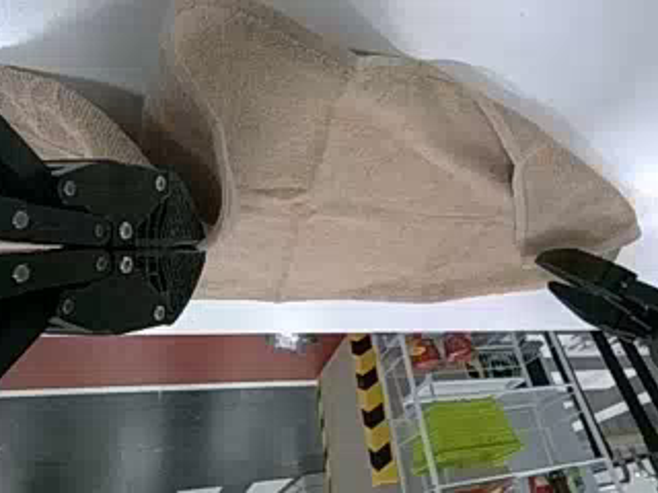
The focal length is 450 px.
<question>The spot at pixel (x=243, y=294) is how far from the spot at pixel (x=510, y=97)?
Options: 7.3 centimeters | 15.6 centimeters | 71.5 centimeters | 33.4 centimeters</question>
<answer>33.4 centimeters</answer>
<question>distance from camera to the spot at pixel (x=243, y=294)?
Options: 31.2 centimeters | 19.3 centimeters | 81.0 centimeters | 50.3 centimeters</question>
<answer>50.3 centimeters</answer>
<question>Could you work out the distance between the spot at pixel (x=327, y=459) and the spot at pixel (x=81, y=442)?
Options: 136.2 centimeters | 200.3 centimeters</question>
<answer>200.3 centimeters</answer>
